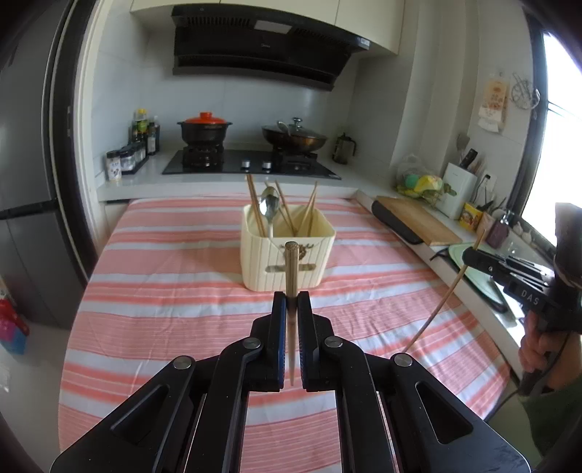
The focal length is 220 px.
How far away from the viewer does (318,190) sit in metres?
0.851

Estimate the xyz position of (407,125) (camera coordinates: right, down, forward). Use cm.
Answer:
(58.1, -56.5, 88.9)

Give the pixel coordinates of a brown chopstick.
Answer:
[291,269]

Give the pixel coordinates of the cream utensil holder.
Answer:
(316, 232)

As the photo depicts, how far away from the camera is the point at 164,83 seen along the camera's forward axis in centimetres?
85.1

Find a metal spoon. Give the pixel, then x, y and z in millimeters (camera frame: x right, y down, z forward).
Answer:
(268, 207), at (-40, -66, 448)

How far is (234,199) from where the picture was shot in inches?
28.72

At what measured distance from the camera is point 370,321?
40.0 cm

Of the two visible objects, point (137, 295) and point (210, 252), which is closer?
point (137, 295)

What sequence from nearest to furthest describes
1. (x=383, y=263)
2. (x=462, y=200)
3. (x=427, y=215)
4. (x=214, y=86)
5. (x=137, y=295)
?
(x=137, y=295) < (x=383, y=263) < (x=427, y=215) < (x=462, y=200) < (x=214, y=86)

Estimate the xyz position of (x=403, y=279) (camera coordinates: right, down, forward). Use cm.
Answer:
(29.6, 10.1, 52.1)

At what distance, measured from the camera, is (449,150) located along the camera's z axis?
0.831m

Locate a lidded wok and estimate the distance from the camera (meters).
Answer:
[293, 136], 0.877 meters

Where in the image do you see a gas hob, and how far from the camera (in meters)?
(251, 165), 0.935 meters

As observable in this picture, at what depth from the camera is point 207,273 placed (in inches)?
16.91

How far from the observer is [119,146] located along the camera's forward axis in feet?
2.350

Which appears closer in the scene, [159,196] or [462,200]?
[159,196]

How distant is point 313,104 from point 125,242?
1.236 metres

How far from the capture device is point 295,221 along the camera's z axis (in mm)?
482

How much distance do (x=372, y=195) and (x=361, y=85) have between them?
2.634 ft

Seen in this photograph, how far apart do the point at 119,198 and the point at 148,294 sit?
1.612ft

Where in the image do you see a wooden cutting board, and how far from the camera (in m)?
(418,218), 0.701 m

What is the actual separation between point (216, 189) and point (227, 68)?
704mm
